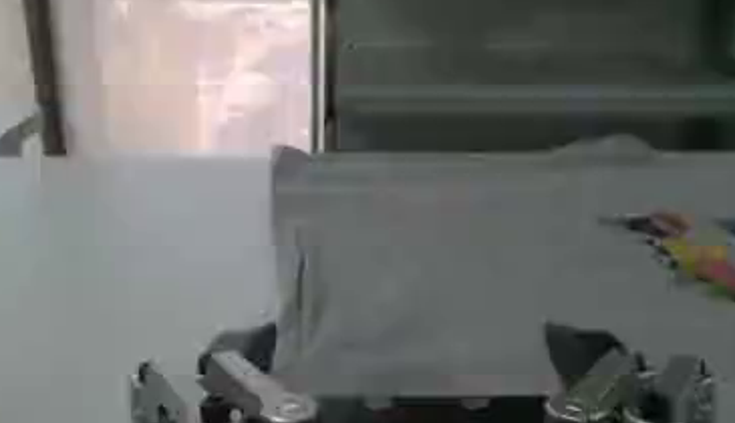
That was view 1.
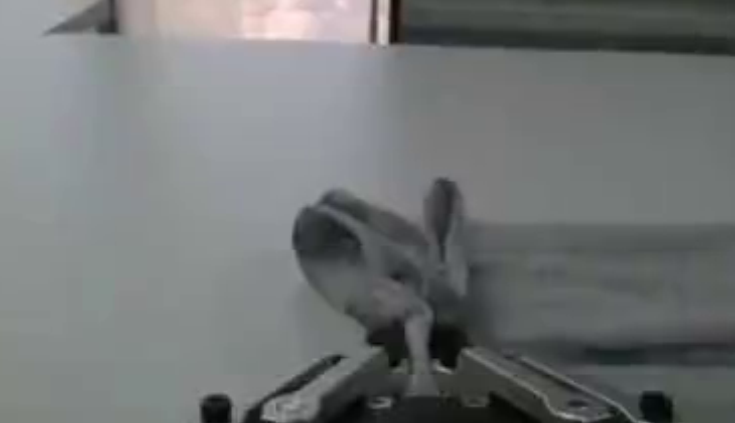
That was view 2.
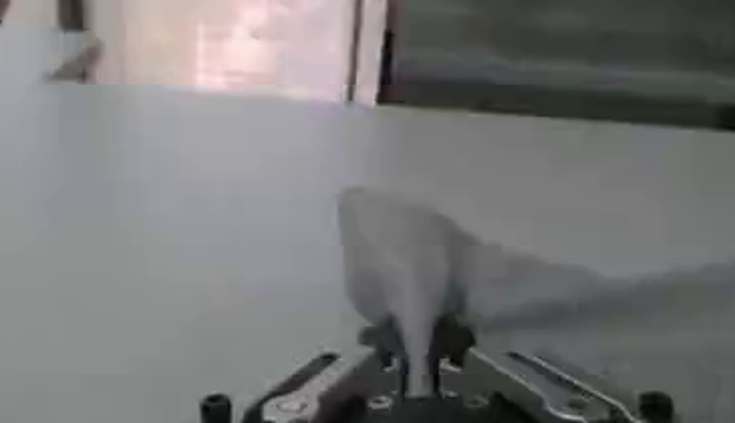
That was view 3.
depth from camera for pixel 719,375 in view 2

22.6 cm

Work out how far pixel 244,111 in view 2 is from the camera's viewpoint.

43.8 cm

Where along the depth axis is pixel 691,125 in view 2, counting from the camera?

45.1 cm

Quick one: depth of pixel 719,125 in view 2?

45.4 cm

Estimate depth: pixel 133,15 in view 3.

163.7 cm

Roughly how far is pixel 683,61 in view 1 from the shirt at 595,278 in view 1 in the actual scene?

104.4 cm

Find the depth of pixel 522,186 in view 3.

46.1 cm

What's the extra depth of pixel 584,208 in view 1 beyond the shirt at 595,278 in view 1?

8.3 cm

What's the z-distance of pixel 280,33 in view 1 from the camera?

168.1 cm

